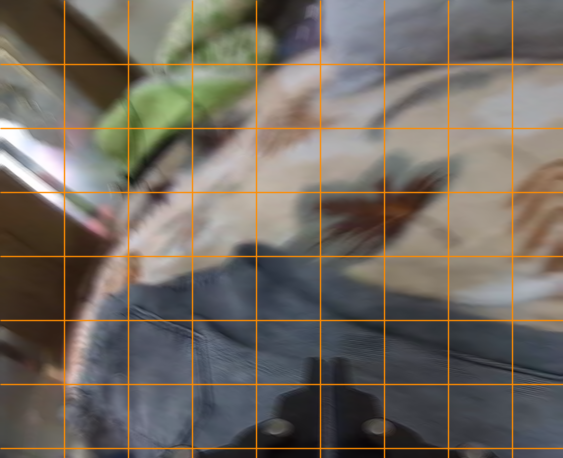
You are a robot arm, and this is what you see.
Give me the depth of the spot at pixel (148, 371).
The depth of the spot at pixel (148, 371) is 23.2 cm.
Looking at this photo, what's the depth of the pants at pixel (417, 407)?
The camera is separated from the pants at pixel (417, 407) by 11.7 cm.
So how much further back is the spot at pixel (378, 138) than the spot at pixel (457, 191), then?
In this image, the spot at pixel (378, 138) is behind the spot at pixel (457, 191) by roughly 9.1 cm.
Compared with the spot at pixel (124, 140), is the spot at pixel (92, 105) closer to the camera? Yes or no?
No
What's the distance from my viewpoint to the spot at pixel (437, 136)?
The spot at pixel (437, 136) has a depth from the camera of 24.9 cm.
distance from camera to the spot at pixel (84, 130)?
The z-distance from the camera to the spot at pixel (84, 130) is 90.3 cm.
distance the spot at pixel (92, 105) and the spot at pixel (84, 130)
The Euclidean distance from the spot at pixel (92, 105) to the spot at pixel (84, 130) measures 9.7 cm.
